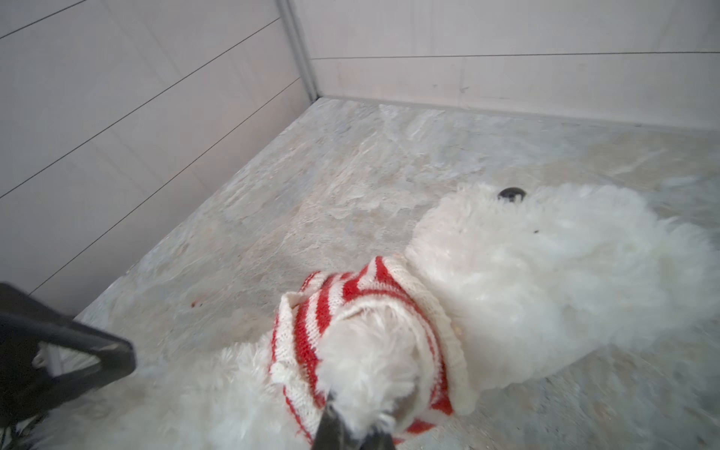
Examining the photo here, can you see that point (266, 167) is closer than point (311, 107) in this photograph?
Yes

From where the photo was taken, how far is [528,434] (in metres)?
0.205

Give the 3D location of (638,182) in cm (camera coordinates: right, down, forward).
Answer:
(34.8, -6.7, 30.2)

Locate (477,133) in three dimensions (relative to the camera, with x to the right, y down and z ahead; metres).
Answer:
(0.222, -0.171, 0.427)

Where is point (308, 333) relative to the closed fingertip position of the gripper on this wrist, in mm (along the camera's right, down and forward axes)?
(-18, -8, 30)

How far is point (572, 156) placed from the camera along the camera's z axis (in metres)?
0.347

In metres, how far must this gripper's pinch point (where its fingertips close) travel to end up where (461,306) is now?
0.065

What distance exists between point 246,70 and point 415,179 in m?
0.469

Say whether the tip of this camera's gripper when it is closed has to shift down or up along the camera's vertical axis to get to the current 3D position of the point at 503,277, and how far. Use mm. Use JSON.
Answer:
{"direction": "up", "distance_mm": 35}

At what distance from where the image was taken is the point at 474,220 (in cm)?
14.2

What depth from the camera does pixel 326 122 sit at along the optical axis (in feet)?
1.920

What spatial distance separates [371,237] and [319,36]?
0.510 meters

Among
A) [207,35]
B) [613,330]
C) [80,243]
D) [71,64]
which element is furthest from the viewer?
[207,35]

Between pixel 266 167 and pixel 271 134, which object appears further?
pixel 271 134

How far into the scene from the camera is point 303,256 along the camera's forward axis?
1.233ft

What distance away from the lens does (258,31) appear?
1.867 feet

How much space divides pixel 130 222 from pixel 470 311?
0.631m

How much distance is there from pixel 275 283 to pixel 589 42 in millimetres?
533

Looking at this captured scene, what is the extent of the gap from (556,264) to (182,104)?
2.103ft

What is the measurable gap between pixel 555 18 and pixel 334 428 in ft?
1.727

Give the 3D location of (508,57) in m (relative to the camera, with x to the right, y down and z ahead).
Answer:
(0.261, -0.279, 0.409)

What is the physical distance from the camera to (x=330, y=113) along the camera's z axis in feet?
1.989

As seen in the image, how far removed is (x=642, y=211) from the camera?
121mm

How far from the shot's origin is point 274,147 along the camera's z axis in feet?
1.915

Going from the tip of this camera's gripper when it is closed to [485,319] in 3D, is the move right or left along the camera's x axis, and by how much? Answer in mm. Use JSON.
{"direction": "right", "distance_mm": 65}

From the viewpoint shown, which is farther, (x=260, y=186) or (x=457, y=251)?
(x=260, y=186)

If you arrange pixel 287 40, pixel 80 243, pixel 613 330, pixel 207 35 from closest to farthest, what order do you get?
pixel 613 330, pixel 80 243, pixel 207 35, pixel 287 40
